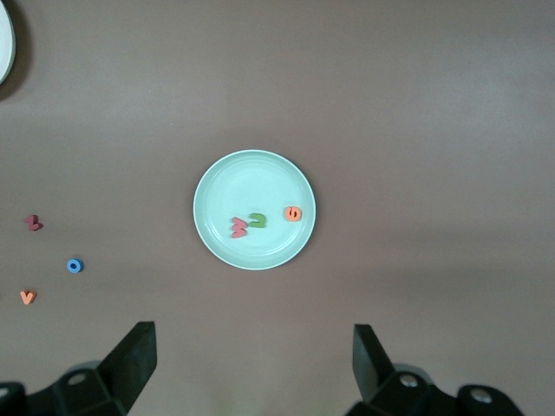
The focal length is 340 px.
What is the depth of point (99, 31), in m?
0.530
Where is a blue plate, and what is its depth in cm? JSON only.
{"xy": [247, 182], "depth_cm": 55.5}
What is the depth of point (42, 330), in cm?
63.1
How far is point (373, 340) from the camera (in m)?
0.130
